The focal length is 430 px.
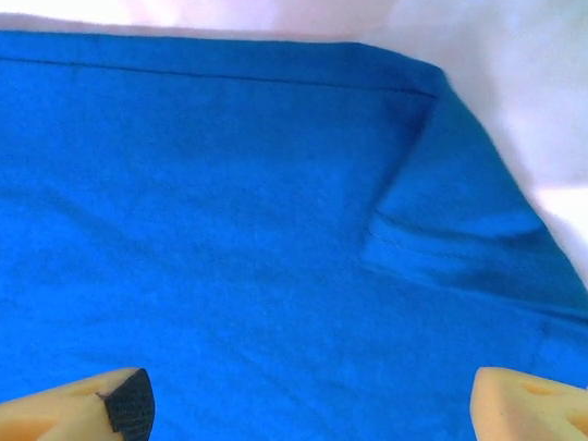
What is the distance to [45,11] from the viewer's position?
0.133 metres

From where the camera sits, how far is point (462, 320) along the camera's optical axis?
0.140m

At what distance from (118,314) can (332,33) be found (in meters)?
0.121

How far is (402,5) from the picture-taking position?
117 millimetres

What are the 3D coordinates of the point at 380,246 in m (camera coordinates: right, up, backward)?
(0.027, -0.008, -0.132)

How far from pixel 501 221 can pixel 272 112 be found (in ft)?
0.250

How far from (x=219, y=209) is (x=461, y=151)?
7.6cm

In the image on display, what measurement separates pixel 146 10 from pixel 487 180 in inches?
4.38

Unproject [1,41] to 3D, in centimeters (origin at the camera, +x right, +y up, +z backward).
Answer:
(-9.0, 5.5, -13.5)

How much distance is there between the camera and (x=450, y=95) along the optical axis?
11.6 cm

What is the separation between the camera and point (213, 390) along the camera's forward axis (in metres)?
0.163

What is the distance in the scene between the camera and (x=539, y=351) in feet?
0.456

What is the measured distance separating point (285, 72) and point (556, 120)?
0.079 metres

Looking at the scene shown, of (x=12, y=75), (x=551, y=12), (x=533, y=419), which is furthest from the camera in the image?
(x=12, y=75)

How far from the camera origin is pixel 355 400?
0.156 meters

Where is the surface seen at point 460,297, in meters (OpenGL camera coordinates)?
(0.054, -0.025, -0.138)

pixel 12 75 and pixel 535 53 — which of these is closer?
pixel 535 53

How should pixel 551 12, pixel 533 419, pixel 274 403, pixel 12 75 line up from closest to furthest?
pixel 533 419
pixel 551 12
pixel 12 75
pixel 274 403

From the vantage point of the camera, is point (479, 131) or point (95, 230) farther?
point (95, 230)

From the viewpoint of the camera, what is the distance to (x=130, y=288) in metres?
0.154

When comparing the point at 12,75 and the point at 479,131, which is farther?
the point at 12,75

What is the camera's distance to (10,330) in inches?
6.62
